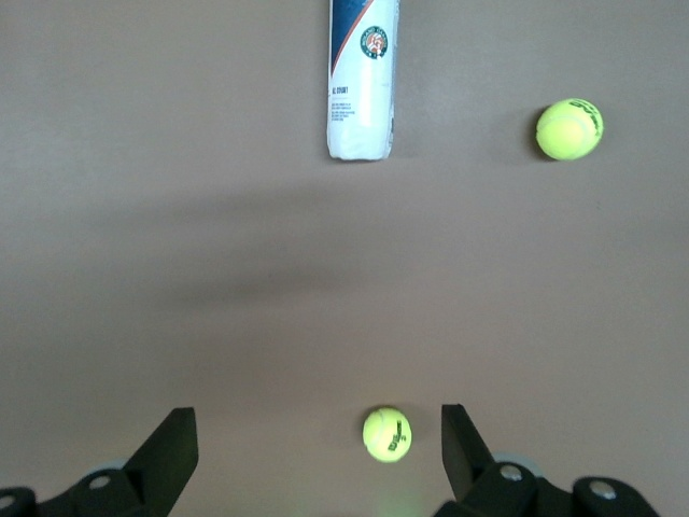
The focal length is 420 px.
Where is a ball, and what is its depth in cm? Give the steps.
Position in the image: (571, 126)
Edge pixels: (556, 103), (583, 156)
Size in pixels = √((583 - 556)² + (156 - 103)²) = 59 px
Physical size ≈ 6.5 cm
Distance from the camera = focal length × physical size / size in pixels = 420 × 6.5 / 59 = 46.3 cm
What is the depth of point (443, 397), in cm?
60.1
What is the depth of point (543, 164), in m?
0.508
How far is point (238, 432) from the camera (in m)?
0.620
